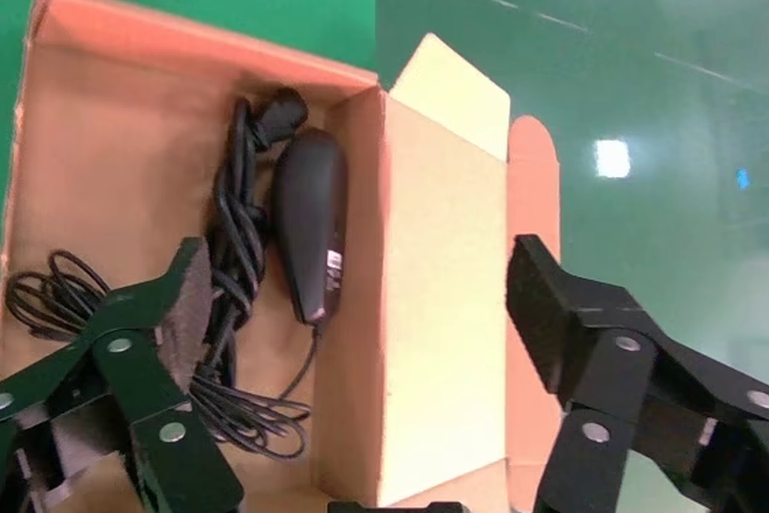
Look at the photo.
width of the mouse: 38 mm
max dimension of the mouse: 103 mm
